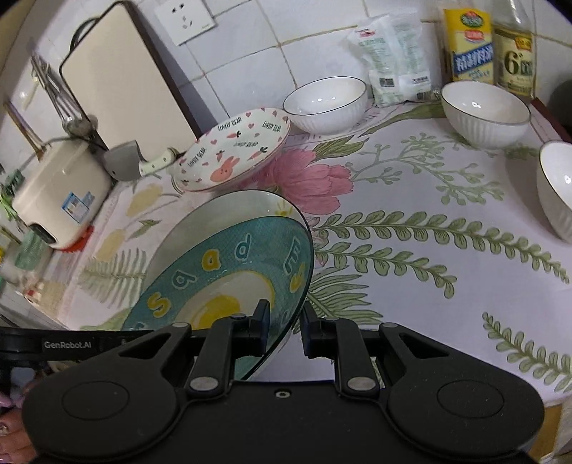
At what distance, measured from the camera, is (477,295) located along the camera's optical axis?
0.561ft

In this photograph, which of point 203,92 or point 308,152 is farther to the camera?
point 203,92

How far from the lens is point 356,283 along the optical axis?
222 millimetres

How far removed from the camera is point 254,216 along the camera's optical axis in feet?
0.778

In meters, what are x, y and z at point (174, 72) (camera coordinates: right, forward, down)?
(-0.203, 0.396, -0.334)

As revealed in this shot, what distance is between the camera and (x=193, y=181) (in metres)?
0.397

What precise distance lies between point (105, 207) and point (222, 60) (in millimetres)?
425

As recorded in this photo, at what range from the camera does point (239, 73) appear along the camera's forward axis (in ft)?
1.292

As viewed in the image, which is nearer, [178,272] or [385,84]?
[178,272]

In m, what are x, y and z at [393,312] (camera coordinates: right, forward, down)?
(0.089, 0.195, 0.052)

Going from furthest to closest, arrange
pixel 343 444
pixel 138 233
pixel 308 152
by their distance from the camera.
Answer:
pixel 138 233 → pixel 308 152 → pixel 343 444

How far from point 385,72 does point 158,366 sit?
41.0 cm

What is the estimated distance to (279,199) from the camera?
22.5cm

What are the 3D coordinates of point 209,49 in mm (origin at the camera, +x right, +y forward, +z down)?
(-125, 354, -344)

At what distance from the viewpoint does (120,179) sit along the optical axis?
0.571 m

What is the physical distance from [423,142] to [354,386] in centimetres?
32.4

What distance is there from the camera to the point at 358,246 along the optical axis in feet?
0.793

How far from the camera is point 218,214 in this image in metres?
0.258

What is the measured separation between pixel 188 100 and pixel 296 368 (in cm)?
50.7

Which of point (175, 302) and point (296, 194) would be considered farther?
point (296, 194)

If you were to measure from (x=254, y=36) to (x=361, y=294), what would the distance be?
0.413 m

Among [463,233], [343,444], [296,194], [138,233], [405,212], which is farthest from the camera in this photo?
[138,233]

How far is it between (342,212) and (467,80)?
287 millimetres
